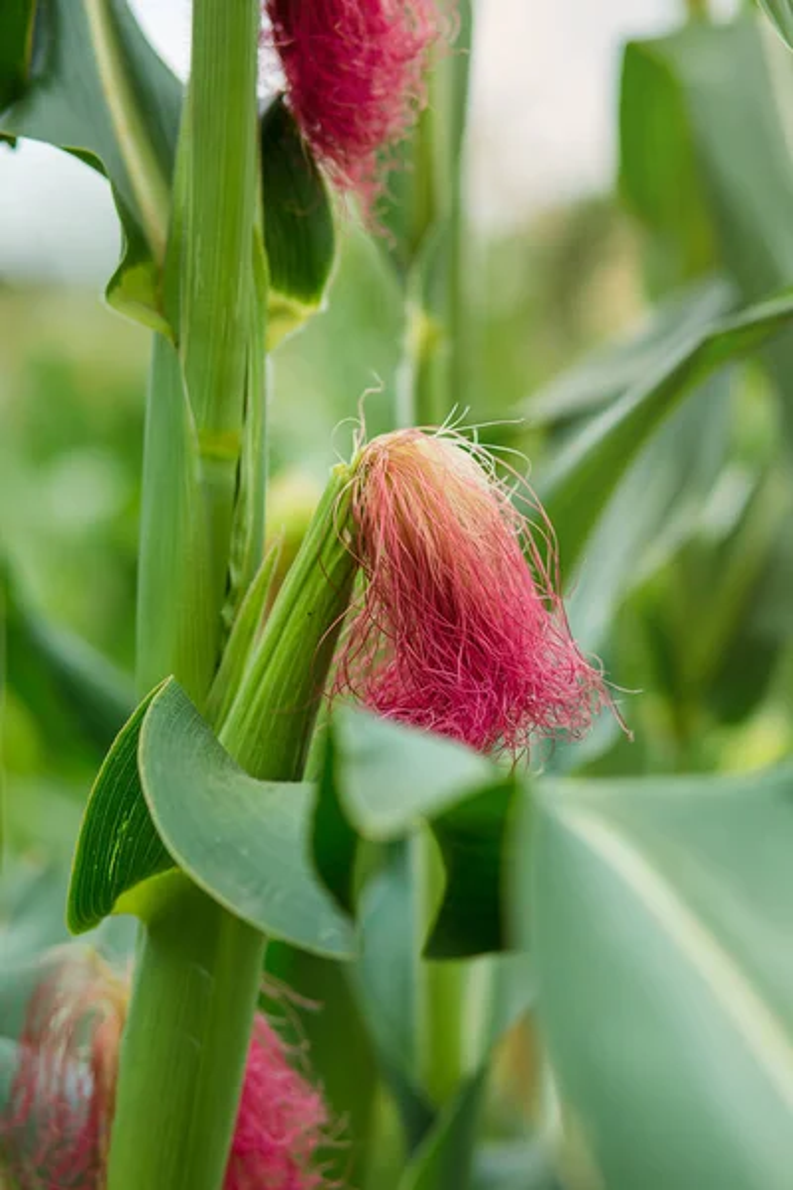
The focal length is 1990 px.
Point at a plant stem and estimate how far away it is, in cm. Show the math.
Pixel: (187, 1048)
Opposite edges: (159, 1187), (207, 897)
Span in pixels = √((207 - 159)² + (1187 - 897)²) = 294 px
Real span ≈ 7.5 cm
Distance = focal length · real span / span in pixels = 1990 · 7.5 / 294 = 50.8 cm
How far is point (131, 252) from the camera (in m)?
0.511
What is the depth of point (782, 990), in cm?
37.9
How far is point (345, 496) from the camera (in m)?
0.470
